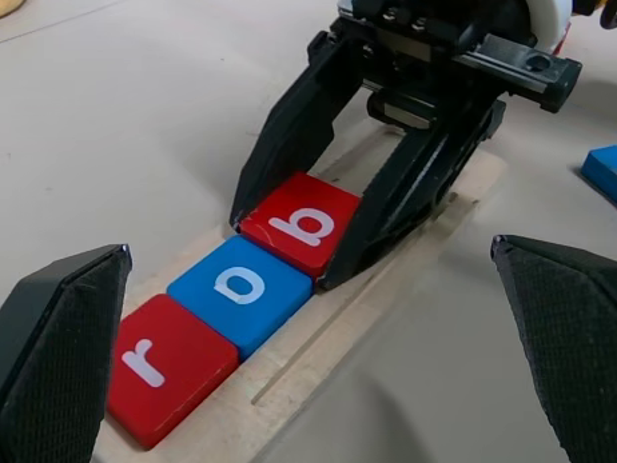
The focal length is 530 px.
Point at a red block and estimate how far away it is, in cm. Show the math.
Location: (170, 362)
Edges: (111, 413), (200, 323)
Apparent size = √((200 - 111)² + (413 - 323)²) = 127 px
Physical size ≈ 3.0 cm
Distance = focal length × physical size / apparent size = 530 × 3.0 / 127 = 12.5 cm
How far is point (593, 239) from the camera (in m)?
0.175
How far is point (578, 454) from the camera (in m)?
0.075
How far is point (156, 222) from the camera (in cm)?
17.5
